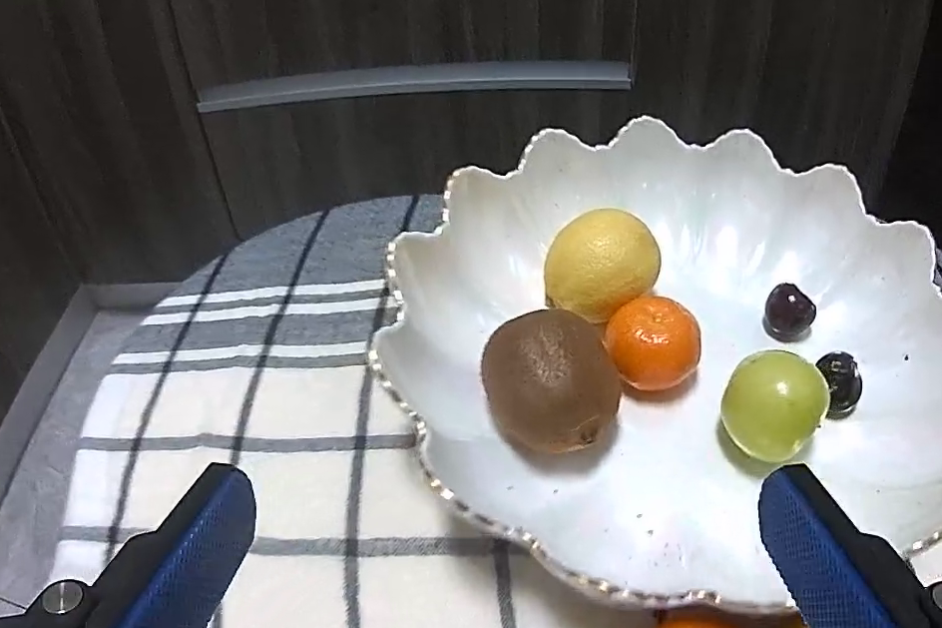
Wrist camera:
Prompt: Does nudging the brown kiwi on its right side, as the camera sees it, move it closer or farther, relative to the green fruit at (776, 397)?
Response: farther

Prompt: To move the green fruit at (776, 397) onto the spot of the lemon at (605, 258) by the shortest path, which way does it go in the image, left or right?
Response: left

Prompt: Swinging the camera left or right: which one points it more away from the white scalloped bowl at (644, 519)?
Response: left

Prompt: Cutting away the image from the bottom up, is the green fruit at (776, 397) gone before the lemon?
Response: yes

